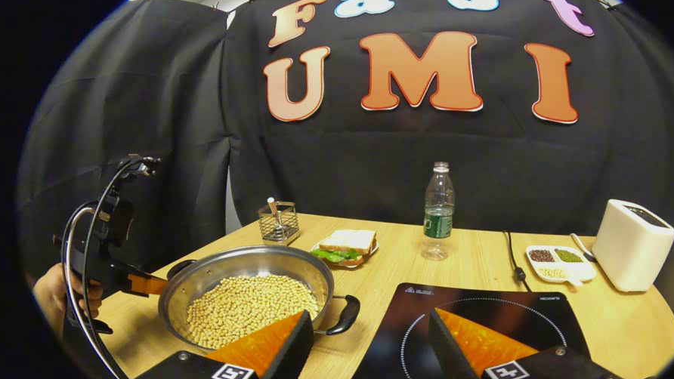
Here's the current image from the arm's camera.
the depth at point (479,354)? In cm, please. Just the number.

7.2

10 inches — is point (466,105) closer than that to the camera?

no

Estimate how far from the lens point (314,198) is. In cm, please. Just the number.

93.3

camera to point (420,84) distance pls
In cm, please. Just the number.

63.3

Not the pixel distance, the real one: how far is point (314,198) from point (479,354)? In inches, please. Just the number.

34.5

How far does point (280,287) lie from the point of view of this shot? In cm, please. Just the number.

38.9

